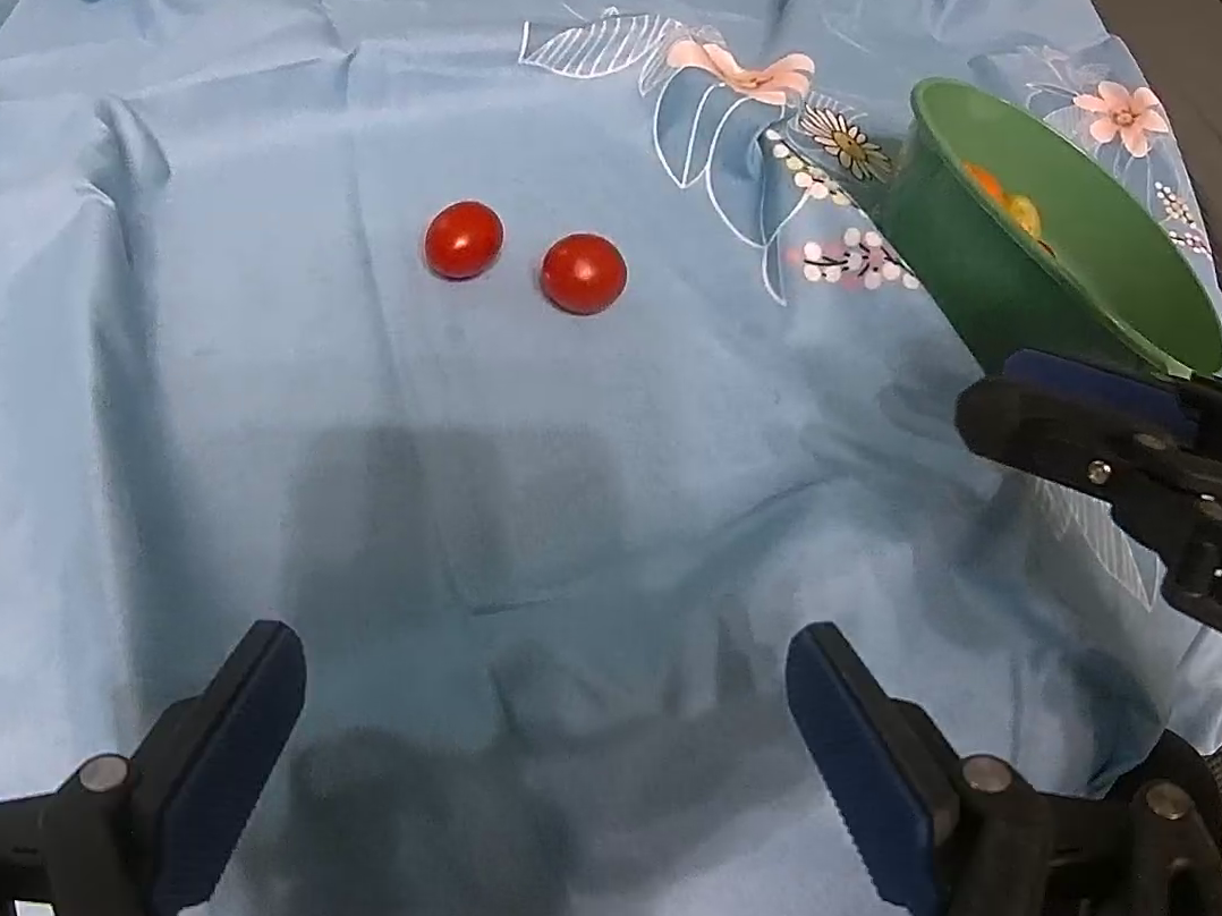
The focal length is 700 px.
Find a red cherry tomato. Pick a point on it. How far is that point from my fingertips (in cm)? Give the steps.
Where the fingertips would meet: pixel (553, 626), depth ≈ 13.1 cm
Red cherry tomato: pixel (580, 274), depth ≈ 22.7 cm
Forward = object depth - fingertip depth = 22.7 - 13.1 = 9.6 cm
Right of the fingertips ≈ 0.9 cm
Down from the fingertips ≈ -9.1 cm
Distance = √(forward² + right² + down²) = √(9.6² + 0.9² + (-9.1)²) = 13.3 cm
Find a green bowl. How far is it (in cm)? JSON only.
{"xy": [1109, 264], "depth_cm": 30.2}
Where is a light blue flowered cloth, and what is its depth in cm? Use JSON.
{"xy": [70, 356], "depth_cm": 16.4}
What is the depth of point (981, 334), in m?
0.238
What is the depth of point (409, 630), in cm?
17.0
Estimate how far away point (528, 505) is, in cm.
19.7
